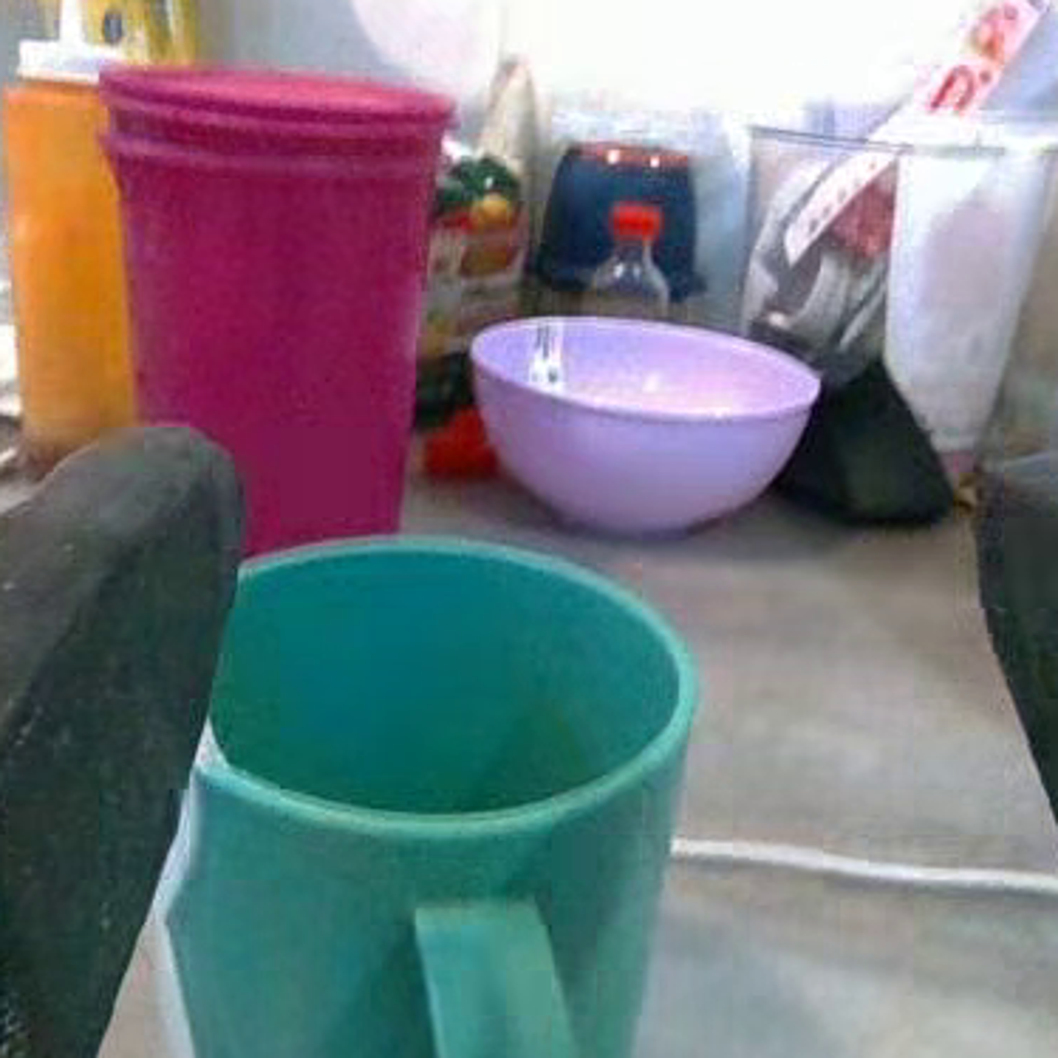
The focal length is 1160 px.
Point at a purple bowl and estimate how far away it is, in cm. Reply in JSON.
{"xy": [674, 422], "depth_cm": 37.5}
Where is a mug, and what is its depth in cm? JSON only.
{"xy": [417, 869], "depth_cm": 13.2}
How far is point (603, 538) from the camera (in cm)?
42.4
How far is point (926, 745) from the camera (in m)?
0.313
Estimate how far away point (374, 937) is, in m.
0.136
